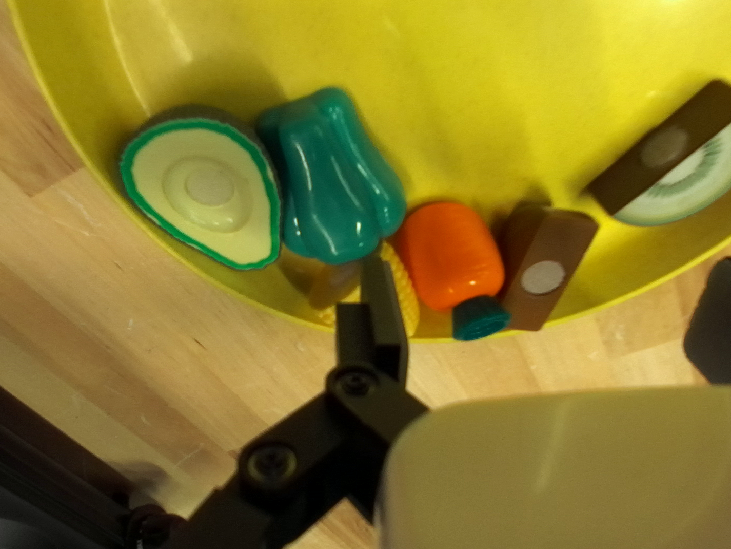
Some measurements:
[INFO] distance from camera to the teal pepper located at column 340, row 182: 179 millimeters
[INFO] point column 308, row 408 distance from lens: 104 millimeters
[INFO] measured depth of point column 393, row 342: 109 millimeters
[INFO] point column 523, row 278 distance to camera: 202 millimeters
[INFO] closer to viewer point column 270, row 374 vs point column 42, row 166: point column 42, row 166
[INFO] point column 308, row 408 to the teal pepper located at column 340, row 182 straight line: 93 millimeters
